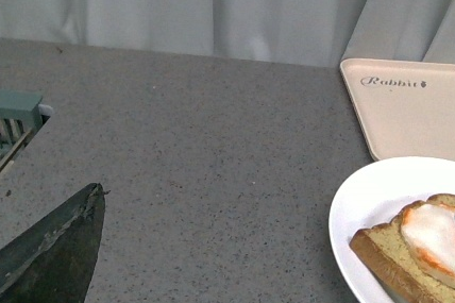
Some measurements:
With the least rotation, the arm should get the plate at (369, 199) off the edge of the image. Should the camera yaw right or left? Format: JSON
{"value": "left"}

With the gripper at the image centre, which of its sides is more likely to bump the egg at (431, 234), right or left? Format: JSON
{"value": "right"}

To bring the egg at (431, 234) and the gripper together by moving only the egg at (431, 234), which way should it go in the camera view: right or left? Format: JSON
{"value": "left"}

